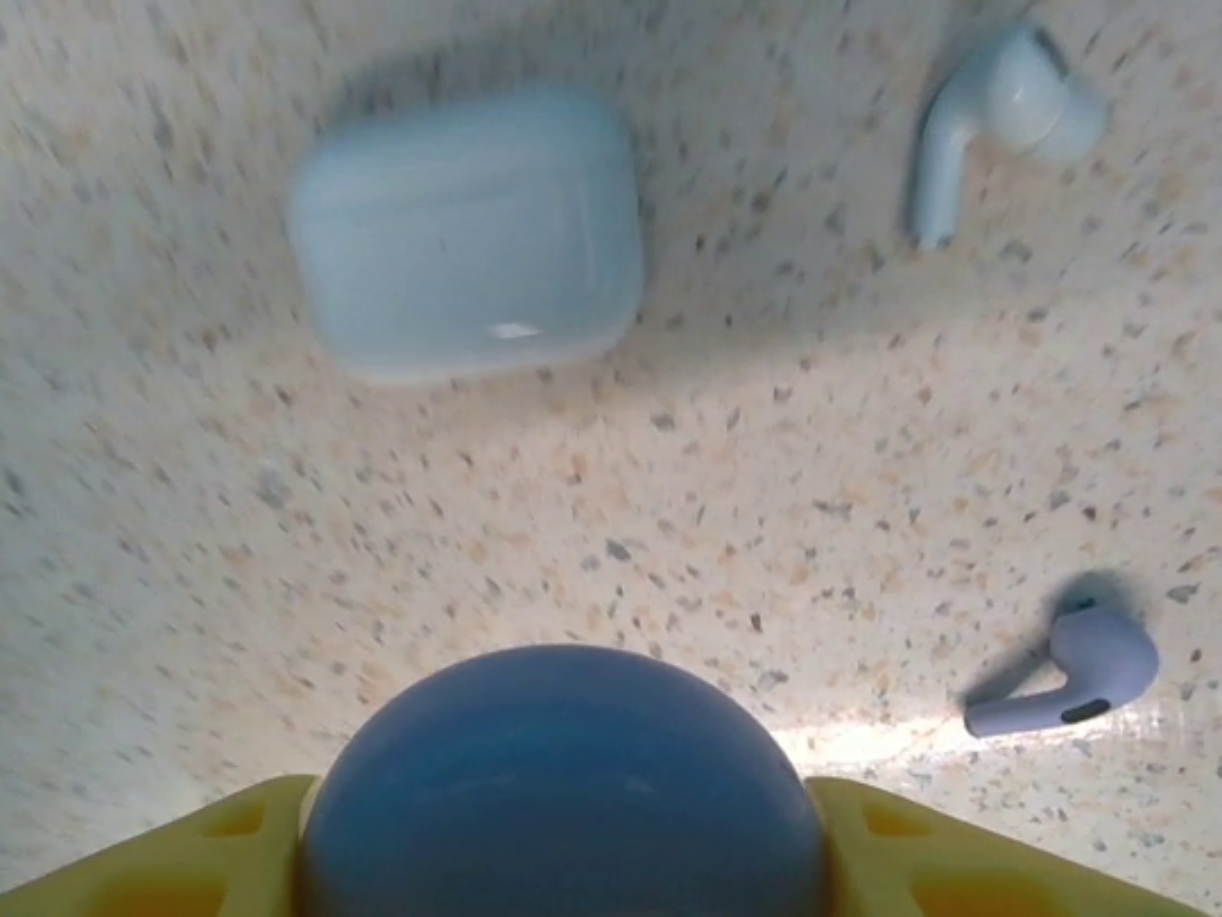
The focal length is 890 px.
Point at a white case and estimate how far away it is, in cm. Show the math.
Pixel: (469, 229)
Edge pixels: (300, 264), (640, 208)
Size in pixels = √((640 - 300)² + (264 - 208)²) = 345 px
True size ≈ 5.8 cm
Depth = focal length · true size / size in pixels = 890 · 5.8 / 345 = 15.0 cm
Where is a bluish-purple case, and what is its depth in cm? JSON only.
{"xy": [564, 780], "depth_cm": 7.1}
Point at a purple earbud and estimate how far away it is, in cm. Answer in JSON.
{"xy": [1109, 657], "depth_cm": 14.4}
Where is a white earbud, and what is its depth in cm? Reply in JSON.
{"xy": [994, 123], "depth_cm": 12.9}
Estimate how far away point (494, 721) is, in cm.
7.3
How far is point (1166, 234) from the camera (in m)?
0.137
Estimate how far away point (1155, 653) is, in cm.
14.4
